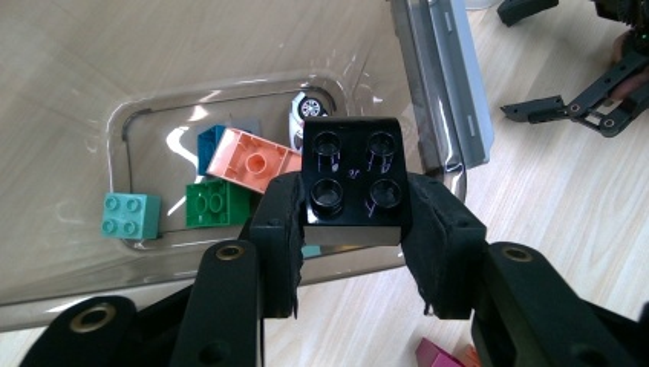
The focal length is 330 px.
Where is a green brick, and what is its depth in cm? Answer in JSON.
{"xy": [213, 205], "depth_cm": 23.4}
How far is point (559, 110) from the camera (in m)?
0.237
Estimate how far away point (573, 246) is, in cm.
26.1
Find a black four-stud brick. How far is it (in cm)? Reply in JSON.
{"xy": [352, 179], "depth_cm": 10.4}
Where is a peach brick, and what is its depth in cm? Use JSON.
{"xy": [256, 159], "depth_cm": 20.6}
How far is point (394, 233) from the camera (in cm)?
9.8
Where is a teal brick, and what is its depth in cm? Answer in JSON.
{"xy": [132, 214], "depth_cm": 23.3}
